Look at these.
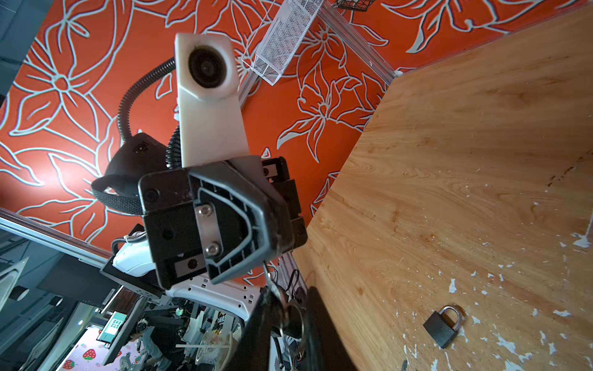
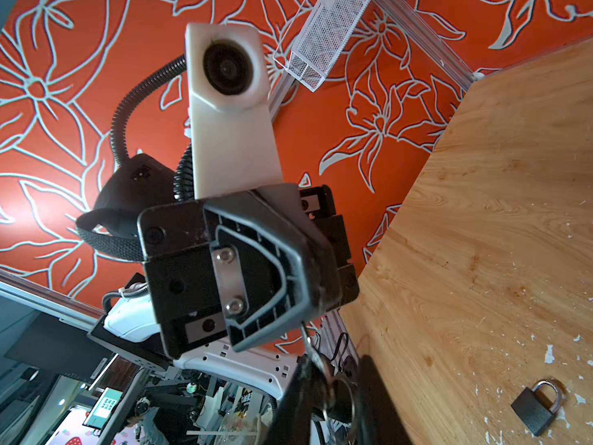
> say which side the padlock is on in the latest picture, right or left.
right
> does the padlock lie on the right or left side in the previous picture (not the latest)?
right
